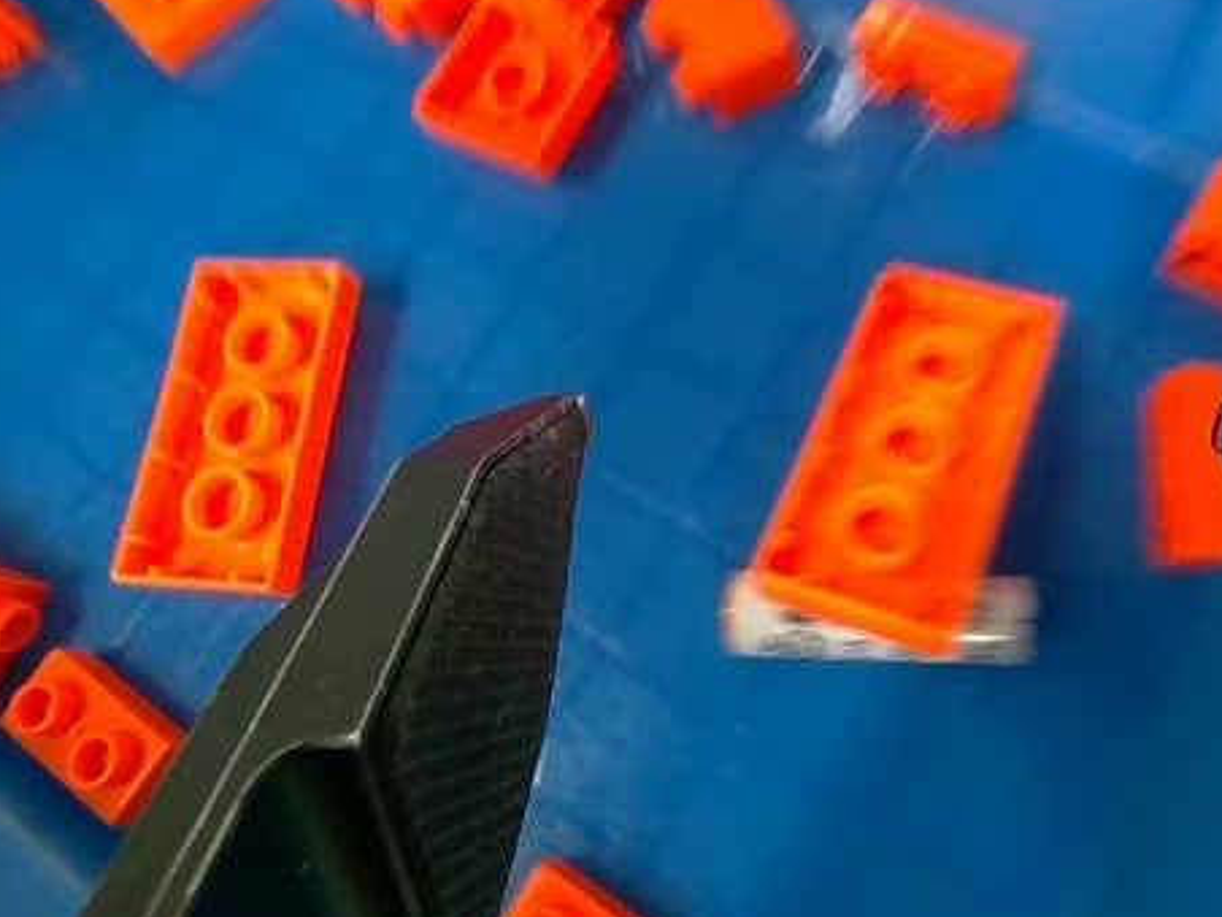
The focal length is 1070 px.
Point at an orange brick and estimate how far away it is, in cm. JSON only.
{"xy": [220, 518], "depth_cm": 19.8}
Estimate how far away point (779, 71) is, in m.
0.210
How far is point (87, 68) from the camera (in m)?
0.243
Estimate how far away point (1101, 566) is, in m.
0.174
